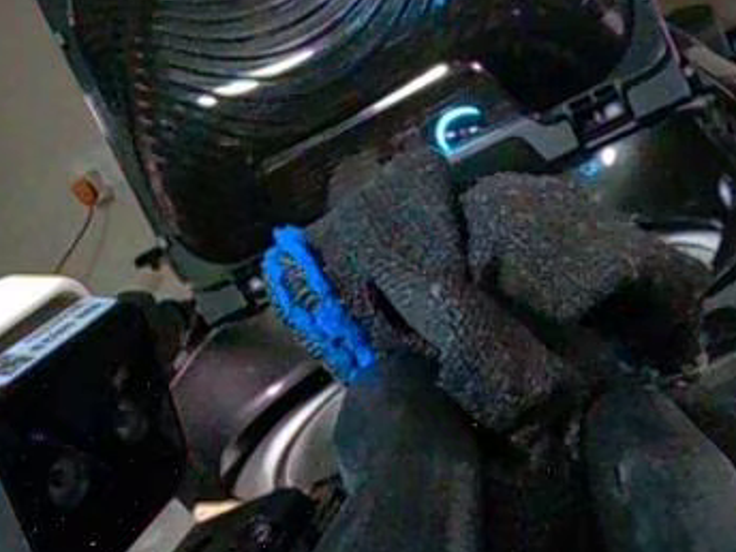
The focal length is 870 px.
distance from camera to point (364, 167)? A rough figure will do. 72 centimeters
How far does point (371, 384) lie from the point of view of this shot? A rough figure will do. 9 centimeters
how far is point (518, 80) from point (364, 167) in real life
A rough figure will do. 14 centimeters
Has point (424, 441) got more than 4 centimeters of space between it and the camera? yep
